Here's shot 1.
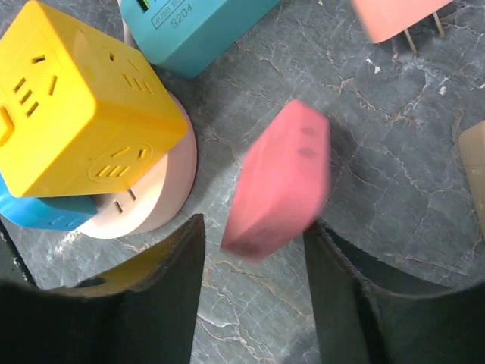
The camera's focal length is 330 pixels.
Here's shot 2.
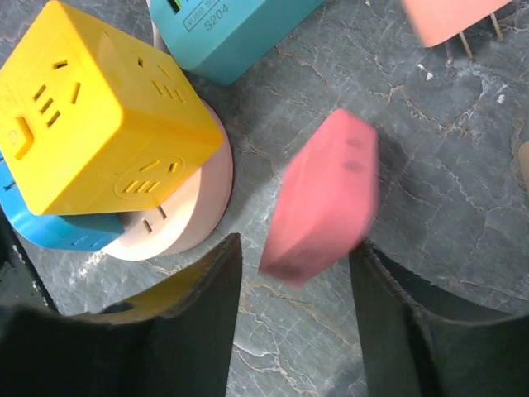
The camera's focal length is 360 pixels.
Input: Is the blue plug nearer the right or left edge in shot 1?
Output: left
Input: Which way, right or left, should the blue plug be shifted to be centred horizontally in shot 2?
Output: right
